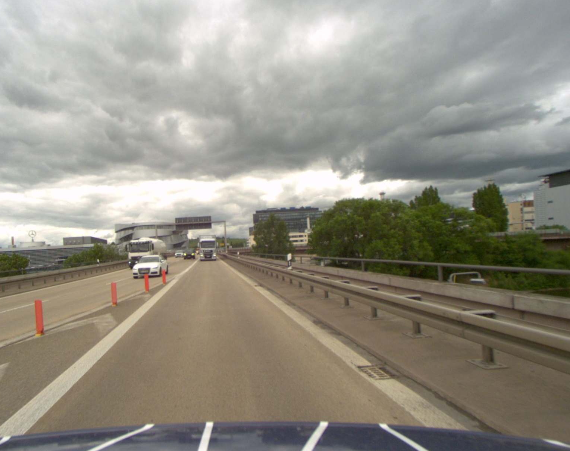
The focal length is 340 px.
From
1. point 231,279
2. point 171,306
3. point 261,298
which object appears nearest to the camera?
point 171,306

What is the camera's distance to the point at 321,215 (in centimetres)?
8395

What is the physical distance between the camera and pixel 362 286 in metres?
9.67

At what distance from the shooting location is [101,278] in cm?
2330

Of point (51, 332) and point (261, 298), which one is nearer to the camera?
point (51, 332)

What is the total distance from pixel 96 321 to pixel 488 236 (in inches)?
3542

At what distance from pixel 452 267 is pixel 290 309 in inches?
3216

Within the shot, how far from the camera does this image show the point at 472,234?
83.1 meters

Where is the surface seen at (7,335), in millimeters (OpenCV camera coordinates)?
(-6071, 2392, 6179)

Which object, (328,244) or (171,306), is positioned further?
(328,244)

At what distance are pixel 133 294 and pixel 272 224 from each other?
5977 centimetres

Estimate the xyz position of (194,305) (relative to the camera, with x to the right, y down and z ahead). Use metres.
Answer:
(-2.76, 2.42, 9.75)

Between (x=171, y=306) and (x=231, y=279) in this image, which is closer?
(x=171, y=306)

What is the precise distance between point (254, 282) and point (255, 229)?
182ft

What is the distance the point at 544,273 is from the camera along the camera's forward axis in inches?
3554

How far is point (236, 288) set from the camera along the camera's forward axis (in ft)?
45.7

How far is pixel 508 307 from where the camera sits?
523 cm

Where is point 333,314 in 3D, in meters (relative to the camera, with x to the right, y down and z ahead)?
(1.05, 2.08, 8.20)

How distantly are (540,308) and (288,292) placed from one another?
7450 mm

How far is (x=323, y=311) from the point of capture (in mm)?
8511

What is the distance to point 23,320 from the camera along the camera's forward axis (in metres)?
7.87

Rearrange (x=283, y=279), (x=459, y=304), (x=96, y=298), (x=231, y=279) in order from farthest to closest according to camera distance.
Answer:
(x=231, y=279) > (x=283, y=279) > (x=96, y=298) > (x=459, y=304)

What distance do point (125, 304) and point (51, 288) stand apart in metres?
11.0
